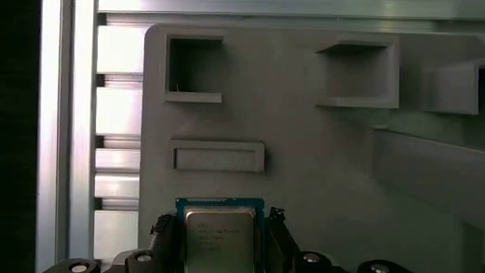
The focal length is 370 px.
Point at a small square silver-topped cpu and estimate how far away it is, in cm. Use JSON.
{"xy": [219, 233], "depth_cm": 15.1}
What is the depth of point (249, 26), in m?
0.242
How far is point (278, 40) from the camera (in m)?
0.233
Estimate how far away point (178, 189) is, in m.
0.232
